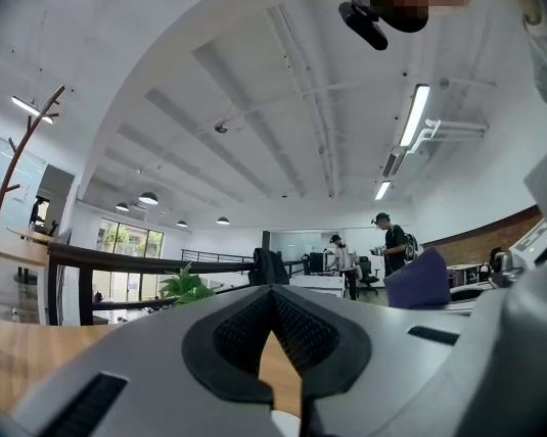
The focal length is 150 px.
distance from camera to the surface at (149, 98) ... 1.972 m
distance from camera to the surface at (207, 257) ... 5.791 m
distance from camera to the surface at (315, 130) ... 2.700 m
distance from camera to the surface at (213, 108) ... 2.493 m
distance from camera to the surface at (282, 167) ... 4.164 m
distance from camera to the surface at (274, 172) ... 4.655 m
